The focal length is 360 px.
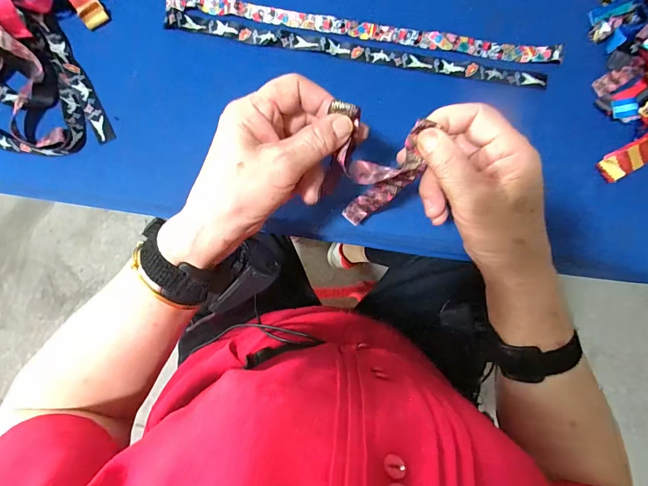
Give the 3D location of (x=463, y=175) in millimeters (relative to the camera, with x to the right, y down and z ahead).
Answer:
(96, -46, 248)

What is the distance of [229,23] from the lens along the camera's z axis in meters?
0.41

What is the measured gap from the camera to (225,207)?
0.24m

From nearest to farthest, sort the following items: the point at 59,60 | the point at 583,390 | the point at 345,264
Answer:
the point at 583,390, the point at 59,60, the point at 345,264

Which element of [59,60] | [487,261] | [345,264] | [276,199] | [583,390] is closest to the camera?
[276,199]

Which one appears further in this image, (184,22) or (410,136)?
(184,22)

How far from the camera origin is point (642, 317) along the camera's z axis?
1112 millimetres

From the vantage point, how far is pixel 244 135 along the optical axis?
0.24 metres

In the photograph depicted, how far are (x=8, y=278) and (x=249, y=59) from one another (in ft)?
3.93

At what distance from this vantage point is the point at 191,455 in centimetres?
18.3

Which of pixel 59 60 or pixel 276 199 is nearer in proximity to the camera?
pixel 276 199

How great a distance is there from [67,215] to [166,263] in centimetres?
114.3

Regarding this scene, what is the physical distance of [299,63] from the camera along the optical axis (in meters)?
0.41

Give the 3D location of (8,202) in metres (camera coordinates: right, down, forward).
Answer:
(-0.990, -0.126, 1.136)

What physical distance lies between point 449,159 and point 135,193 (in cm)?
34.2

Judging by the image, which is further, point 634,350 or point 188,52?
point 634,350

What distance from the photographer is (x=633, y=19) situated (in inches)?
16.56

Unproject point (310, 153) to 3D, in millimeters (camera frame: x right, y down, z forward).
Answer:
(-9, -61, 245)

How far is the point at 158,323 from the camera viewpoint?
10.74 inches

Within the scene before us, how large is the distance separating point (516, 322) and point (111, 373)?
0.32 meters

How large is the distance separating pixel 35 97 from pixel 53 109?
0.03 metres

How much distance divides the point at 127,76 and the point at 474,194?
0.39 metres

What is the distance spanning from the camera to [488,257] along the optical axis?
0.27m
